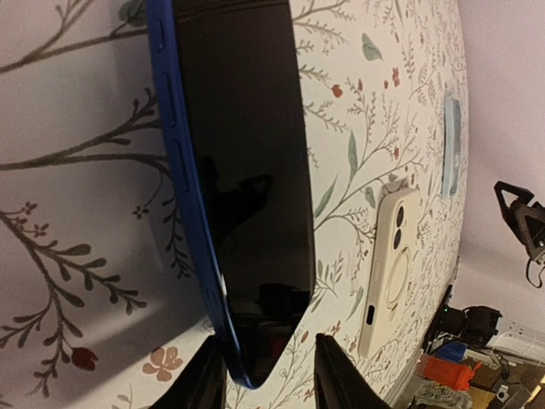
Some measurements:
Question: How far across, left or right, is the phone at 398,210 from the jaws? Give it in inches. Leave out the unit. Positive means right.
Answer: 3.6

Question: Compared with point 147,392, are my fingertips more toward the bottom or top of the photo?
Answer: top

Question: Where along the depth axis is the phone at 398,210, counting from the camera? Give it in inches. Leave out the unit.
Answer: 7.7

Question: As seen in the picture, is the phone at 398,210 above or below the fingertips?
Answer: above

